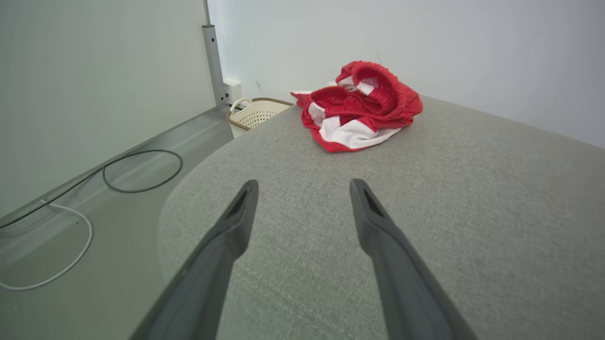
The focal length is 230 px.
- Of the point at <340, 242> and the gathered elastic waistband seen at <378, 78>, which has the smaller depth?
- the point at <340, 242>
